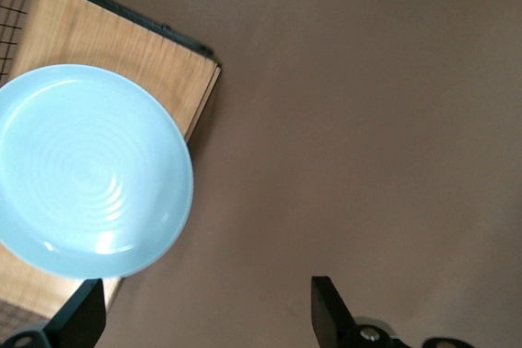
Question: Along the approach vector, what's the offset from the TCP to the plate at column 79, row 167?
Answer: about 135 millimeters

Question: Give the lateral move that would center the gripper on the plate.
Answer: 114 millimeters left

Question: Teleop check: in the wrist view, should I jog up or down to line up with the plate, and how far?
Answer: 34 millimeters up

